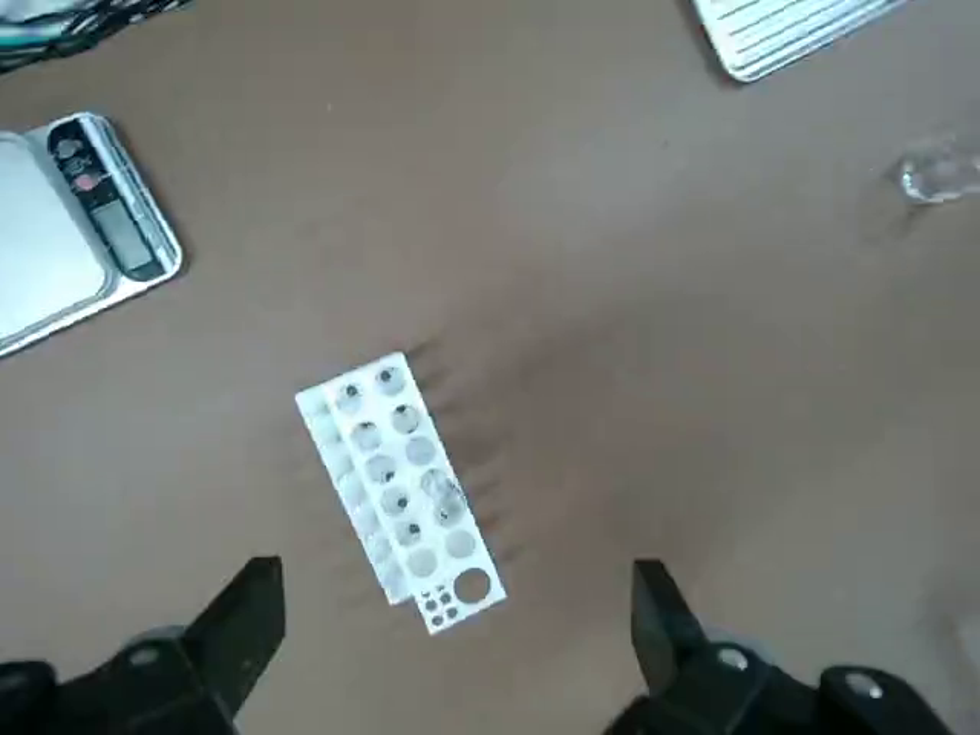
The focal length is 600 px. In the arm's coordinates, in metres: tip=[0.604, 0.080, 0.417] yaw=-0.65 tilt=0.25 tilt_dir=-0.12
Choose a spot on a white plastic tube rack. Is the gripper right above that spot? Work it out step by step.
White plastic tube rack: at (400, 493)
Spot straight below the gripper: (402, 439)
Error right in the image ≈ -0.001 m
Error up in the image ≈ -0.043 m
Image right, in the arm's axes = (cos(yaw), sin(yaw)) = (cos(-0.65), sin(-0.65)) = (0.796, -0.605)
Image up, in the arm's axes = (-sin(yaw), cos(yaw)) = (0.605, 0.796)
Move = error right · image right + error up · image up = -0.001 · (0.796, -0.605) + (-0.043) · (0.605, 0.796) = (-0.027, -0.034) m
Target = tip + move = (0.604, 0.080) + (-0.027, -0.034) = (0.577, 0.046) m
Distance to move = √((-0.027)² + (-0.034)²) = 0.043 m
Lined up (within 0.02 m)? 0.043 ≥ 0.02, so no
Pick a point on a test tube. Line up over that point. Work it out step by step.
Test tube: at (441, 493)
Spot straight below the gripper: (402, 439)
Error right in the image ≈ 0.032 m
Error up in the image ≈ -0.045 m
Image right, in the arm's axes = (cos(yaw), sin(yaw)) = (cos(-0.65), sin(-0.65)) = (0.796, -0.605)
Image up, in the arm's axes = (-sin(yaw), cos(yaw)) = (0.605, 0.796)
Move = error right · image right + error up · image up = 0.032 · (0.796, -0.605) + (-0.045) · (0.605, 0.796) = (-0.002, -0.055) m
Target = tip + move = (0.604, 0.080) + (-0.002, -0.055) = (0.602, 0.025) m
Distance to move = √((-0.002)² + (-0.055)²) = 0.055 m
Lined up already (within 0.02 m)? 0.055 ≥ 0.02, so no
